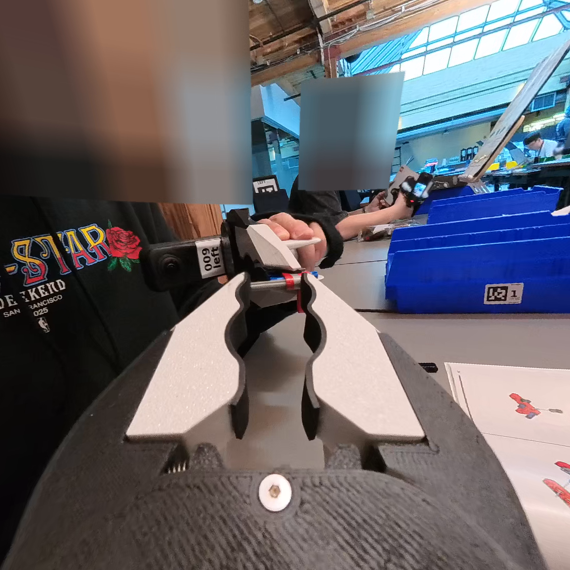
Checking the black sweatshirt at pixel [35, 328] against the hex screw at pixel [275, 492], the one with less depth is the hex screw.
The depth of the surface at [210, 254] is 29 cm.
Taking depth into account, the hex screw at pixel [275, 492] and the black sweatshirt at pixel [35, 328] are 27 cm apart.
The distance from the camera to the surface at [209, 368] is 8 cm.
